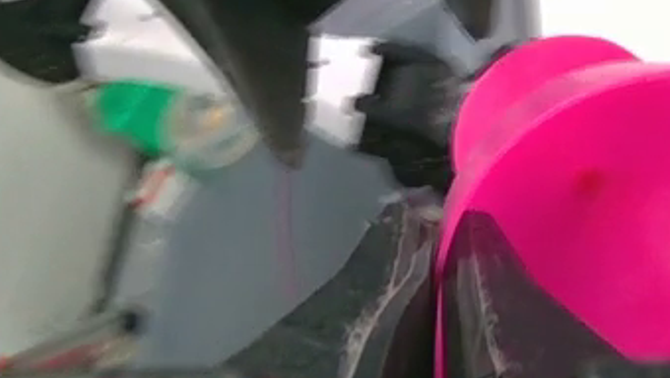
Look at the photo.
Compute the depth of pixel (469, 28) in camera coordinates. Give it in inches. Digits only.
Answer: 9.7
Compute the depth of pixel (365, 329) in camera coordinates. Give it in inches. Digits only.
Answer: 3.6
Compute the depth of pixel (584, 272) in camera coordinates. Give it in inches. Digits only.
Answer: 6.4
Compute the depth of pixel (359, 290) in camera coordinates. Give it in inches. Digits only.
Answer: 4.0
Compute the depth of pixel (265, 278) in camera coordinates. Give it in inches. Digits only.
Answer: 33.4
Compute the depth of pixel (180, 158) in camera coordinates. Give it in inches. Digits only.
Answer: 40.5
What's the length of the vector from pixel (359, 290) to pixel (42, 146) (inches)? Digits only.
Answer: 108.2
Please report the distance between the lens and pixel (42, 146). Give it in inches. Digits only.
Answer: 106.4
